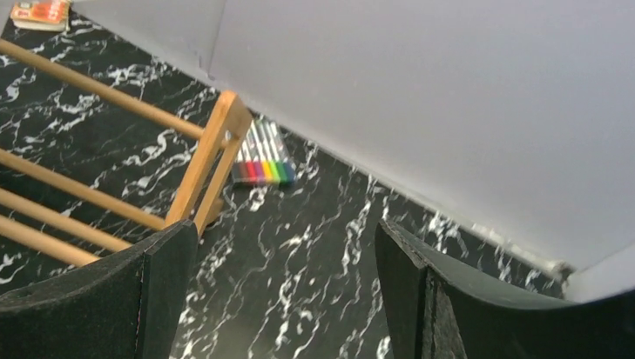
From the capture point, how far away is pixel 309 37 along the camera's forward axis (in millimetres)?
612

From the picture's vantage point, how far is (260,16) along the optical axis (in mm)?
615

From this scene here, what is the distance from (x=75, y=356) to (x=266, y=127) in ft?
2.002

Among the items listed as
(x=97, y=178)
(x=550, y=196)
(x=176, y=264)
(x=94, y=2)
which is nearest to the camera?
(x=176, y=264)

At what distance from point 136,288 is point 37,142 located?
52.5 cm

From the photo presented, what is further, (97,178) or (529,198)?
(529,198)

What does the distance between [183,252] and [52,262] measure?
1.219 feet

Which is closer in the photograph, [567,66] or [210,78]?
[567,66]

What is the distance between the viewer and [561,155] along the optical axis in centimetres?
59.4

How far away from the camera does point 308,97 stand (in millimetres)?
675

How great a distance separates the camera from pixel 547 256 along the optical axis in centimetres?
71.1

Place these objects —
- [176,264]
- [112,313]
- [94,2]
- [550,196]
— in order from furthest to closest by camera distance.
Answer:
[94,2] → [550,196] → [176,264] → [112,313]

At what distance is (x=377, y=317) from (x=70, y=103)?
21.60 inches

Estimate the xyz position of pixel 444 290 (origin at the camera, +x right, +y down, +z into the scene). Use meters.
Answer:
(0.027, 0.024, 0.082)

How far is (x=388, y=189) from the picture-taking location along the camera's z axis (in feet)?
2.247

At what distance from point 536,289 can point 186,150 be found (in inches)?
24.53

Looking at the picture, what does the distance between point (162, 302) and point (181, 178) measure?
1.489 ft

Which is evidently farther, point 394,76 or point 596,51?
point 394,76

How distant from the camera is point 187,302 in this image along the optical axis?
428 mm

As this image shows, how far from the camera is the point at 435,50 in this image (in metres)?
0.563

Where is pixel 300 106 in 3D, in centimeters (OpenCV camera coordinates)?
(-3.3, -13.3, 69.2)

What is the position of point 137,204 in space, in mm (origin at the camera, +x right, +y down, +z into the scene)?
(-238, 33, 486)

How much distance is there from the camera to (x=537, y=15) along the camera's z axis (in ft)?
1.632
